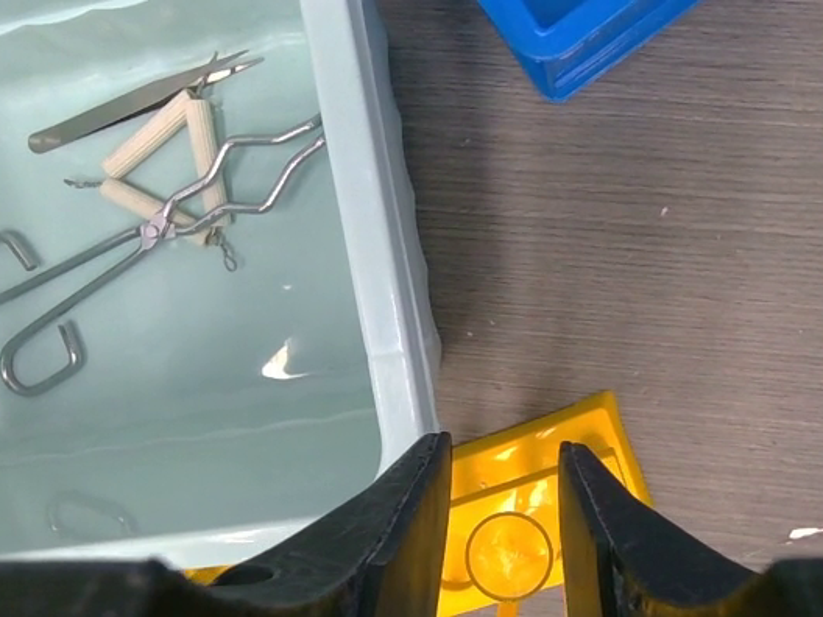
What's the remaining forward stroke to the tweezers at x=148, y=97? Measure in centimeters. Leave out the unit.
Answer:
20.8
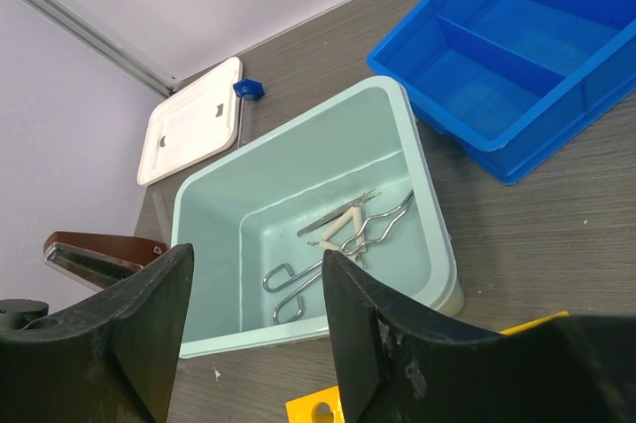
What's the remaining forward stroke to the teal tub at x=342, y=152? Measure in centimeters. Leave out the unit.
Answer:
23.8
